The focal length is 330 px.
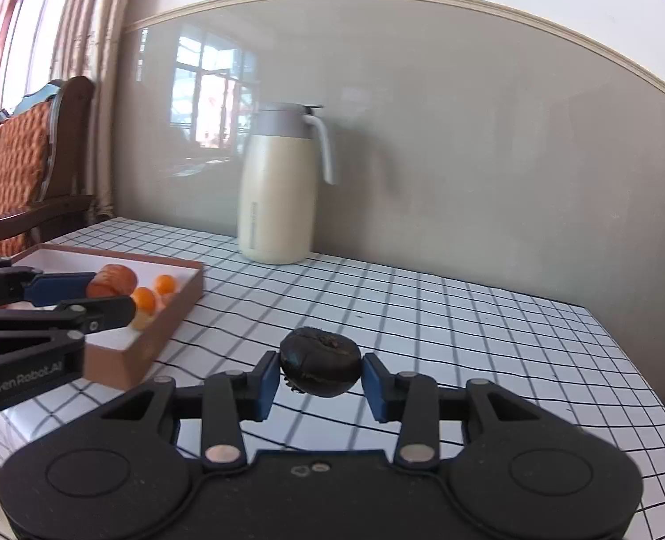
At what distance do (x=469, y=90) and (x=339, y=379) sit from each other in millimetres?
599

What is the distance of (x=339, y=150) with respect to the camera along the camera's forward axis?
0.614 metres

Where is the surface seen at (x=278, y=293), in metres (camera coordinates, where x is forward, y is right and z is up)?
(0.468, -0.077, -0.033)

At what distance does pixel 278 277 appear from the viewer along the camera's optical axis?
0.518 meters

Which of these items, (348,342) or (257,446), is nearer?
(348,342)

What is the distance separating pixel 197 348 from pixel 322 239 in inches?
15.94

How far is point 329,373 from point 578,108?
2.284ft

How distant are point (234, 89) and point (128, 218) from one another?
0.468m

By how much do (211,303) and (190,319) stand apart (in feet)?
0.154

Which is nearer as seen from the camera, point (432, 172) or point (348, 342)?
point (348, 342)

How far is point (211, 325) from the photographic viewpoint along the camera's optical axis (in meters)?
0.367

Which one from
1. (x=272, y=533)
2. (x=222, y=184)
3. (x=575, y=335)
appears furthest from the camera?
(x=222, y=184)

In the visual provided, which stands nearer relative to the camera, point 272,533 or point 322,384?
point 272,533

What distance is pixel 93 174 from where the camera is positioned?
2.336 ft

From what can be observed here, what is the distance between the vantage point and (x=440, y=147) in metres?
0.567

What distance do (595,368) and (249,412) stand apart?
0.481 meters

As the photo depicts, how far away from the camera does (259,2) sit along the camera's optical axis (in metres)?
0.538

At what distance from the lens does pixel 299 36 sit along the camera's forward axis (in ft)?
1.810

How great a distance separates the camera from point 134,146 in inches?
28.35

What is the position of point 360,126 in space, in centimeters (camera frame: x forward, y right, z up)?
(59.0, 5.4, 27.5)

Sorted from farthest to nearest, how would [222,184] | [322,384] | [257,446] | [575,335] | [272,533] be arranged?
[222,184] → [575,335] → [257,446] → [322,384] → [272,533]

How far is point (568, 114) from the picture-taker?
0.472m

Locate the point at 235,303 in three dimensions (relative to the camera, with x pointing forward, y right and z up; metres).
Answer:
(0.423, -0.129, -0.044)
